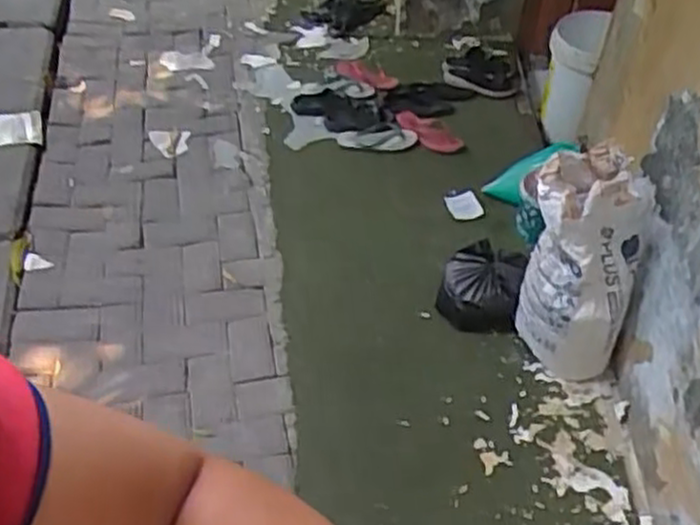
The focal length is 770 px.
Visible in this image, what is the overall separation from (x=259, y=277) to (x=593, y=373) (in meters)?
1.021

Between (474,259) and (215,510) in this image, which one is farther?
(474,259)

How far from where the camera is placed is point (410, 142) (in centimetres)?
278.9

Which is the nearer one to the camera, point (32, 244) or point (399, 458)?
point (399, 458)

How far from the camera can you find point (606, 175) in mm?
1597

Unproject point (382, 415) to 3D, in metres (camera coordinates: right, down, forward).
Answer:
(0.079, 0.372, 1.854)

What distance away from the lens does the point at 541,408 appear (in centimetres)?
179.0

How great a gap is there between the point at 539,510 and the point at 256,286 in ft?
3.521

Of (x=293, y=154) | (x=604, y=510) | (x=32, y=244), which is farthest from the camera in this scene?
(x=293, y=154)

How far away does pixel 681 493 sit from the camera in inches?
58.15

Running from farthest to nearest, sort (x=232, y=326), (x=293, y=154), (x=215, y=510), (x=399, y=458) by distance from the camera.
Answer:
(x=293, y=154) > (x=232, y=326) > (x=399, y=458) > (x=215, y=510)

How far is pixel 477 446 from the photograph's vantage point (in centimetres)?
171.9

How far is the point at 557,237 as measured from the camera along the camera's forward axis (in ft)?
5.471

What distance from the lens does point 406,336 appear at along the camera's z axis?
206.5 centimetres

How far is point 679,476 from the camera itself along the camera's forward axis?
1.478 m

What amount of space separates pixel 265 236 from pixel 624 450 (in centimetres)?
134.3

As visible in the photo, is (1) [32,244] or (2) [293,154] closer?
(1) [32,244]

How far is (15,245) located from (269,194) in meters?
0.887

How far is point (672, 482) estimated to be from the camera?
4.914 feet

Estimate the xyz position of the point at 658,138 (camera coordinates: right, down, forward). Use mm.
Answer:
(659, -264, 1645)

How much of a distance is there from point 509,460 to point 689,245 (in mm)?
595

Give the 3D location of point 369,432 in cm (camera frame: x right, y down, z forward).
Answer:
(4.6, 40.9, 183.2)

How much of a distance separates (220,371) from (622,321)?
1045 millimetres
